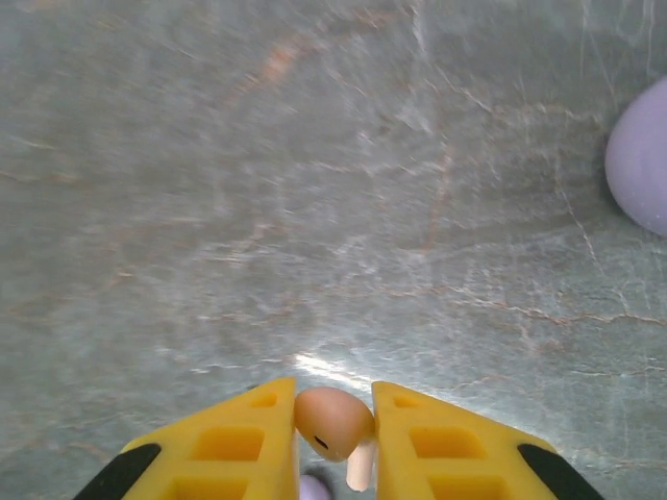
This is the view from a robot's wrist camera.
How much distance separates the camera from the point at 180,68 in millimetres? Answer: about 198 mm
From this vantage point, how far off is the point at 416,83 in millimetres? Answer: about 153 mm
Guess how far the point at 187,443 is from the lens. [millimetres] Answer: about 64 mm
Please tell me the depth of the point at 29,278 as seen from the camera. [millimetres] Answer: about 275 mm
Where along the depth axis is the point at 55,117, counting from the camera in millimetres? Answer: about 242 mm
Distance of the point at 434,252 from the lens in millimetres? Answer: about 158 mm
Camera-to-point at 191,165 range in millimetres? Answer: about 203 mm
